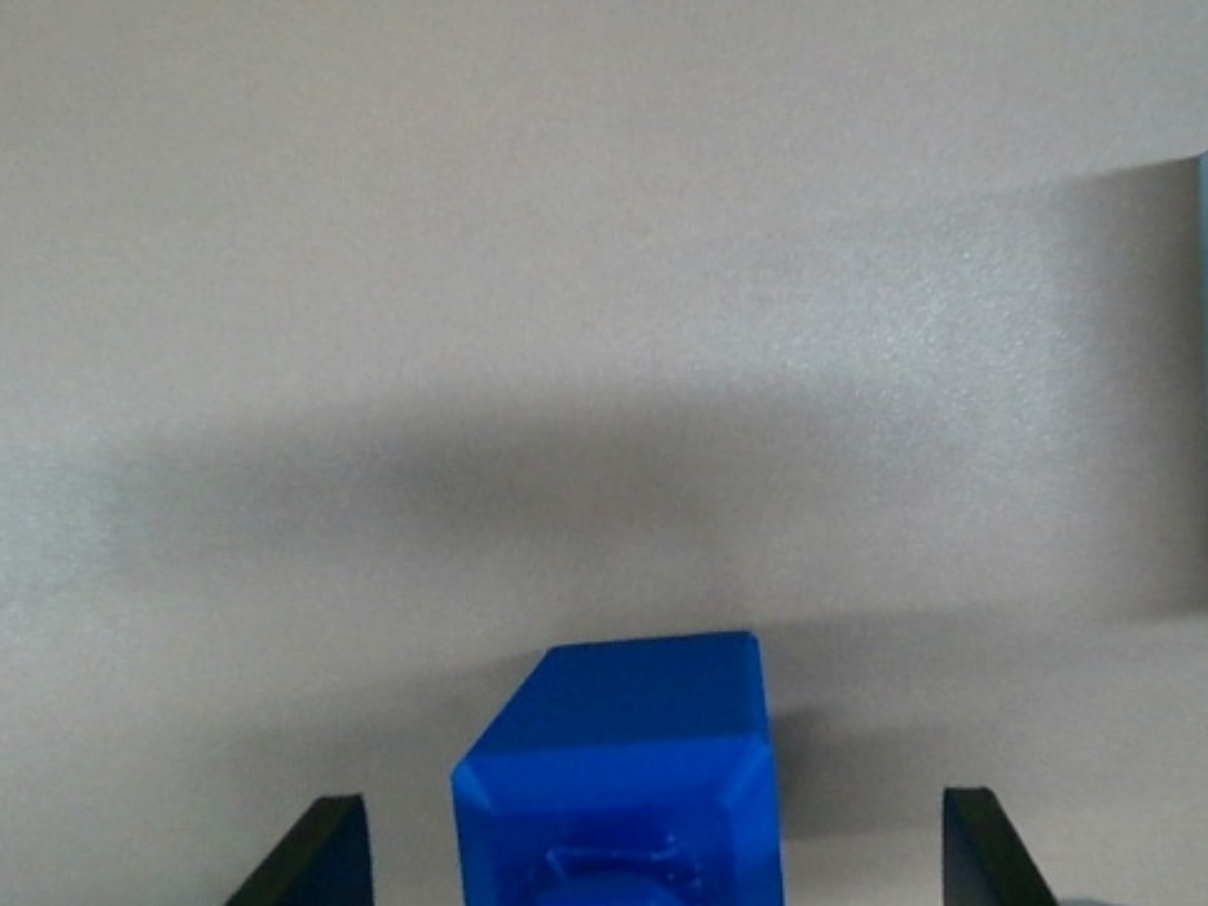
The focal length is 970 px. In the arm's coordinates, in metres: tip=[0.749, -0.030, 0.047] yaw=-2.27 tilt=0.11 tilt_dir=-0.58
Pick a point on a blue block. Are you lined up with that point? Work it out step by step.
Blue block: pixel (617, 791)
Going straight down, the gripper lands at: (665, 785)
Error right in the picture: about -0.005 m
Error up in the picture: about 0.006 m
Picture right, in the arm's axes = (cos(yaw), sin(yaw)) = (cos(-2.27), sin(-2.27)) = (-0.644, -0.765)
Picture up, in the arm's axes = (-sin(yaw), cos(yaw)) = (0.765, -0.644)
Move = error right * picture right + error up * picture up = -0.005 * (-0.644, -0.765) + 0.006 * (0.765, -0.644) = (0.008, 0.000) m
Target = tip + move = (0.749, -0.030) + (0.008, 0.000) = (0.757, -0.030) m
Distance to move = sqrt(0.008^2 + 0.000^2) = 0.008 m
Lined up (within 0.02 m)? 0.008 < 0.02, so yes
